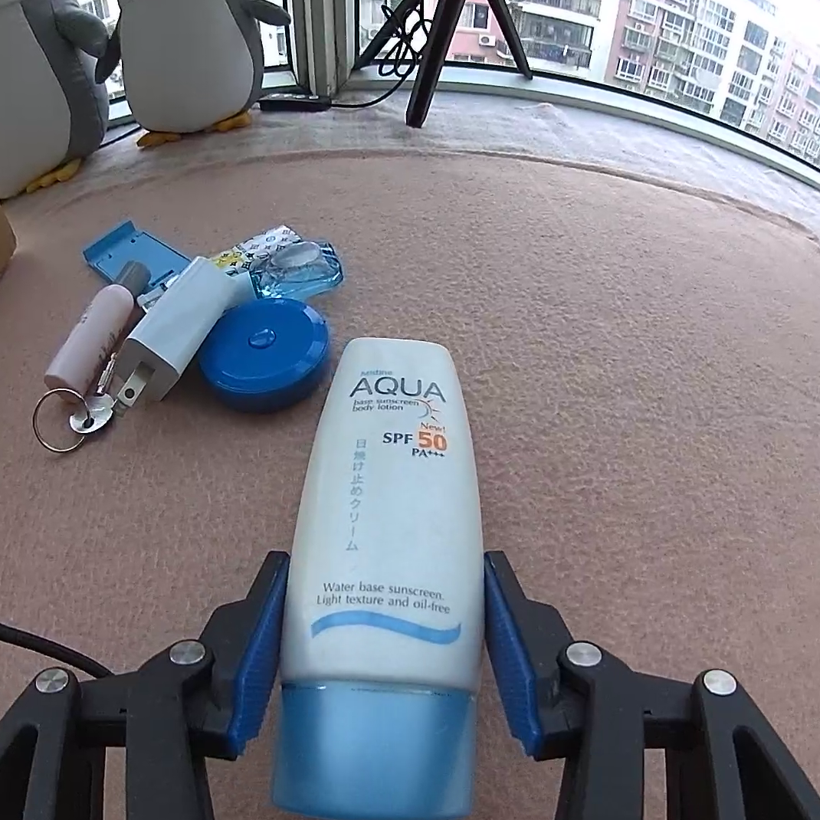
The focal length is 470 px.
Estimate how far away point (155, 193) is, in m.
0.26
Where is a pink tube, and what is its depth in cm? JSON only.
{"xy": [91, 335], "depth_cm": 16.5}
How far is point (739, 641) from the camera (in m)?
0.12
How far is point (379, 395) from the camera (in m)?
0.12
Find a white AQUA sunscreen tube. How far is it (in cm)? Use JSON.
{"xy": [390, 523], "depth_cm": 10.1}
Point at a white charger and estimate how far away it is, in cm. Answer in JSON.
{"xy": [172, 331], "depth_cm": 14.5}
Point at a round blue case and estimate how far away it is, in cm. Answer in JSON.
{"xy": [264, 354], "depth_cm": 16.1}
